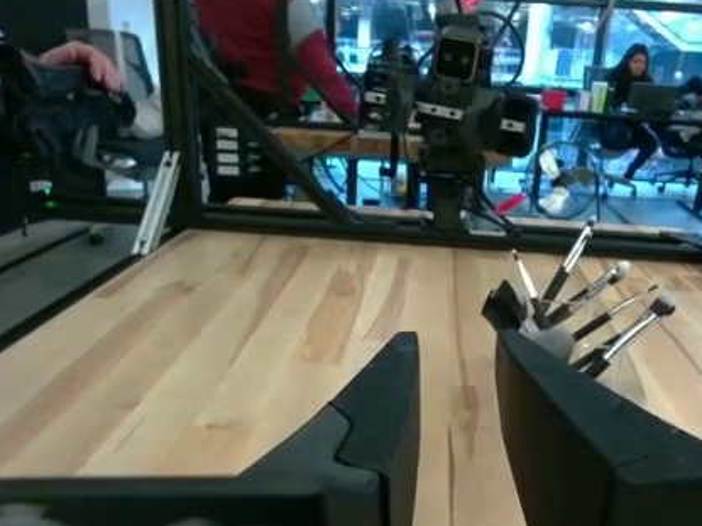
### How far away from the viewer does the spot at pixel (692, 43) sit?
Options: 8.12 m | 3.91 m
3.91 m

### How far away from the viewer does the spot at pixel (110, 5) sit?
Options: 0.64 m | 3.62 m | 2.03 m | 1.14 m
3.62 m

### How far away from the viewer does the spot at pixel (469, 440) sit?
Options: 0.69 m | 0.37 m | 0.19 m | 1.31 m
0.37 m

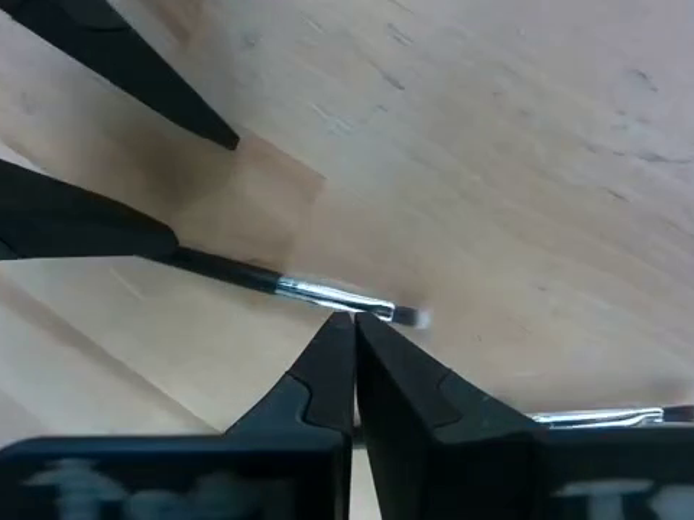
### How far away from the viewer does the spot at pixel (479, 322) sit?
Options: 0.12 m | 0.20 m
0.12 m

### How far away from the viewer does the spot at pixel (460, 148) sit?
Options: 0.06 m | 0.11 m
0.11 m

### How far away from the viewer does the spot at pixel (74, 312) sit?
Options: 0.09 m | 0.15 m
0.15 m

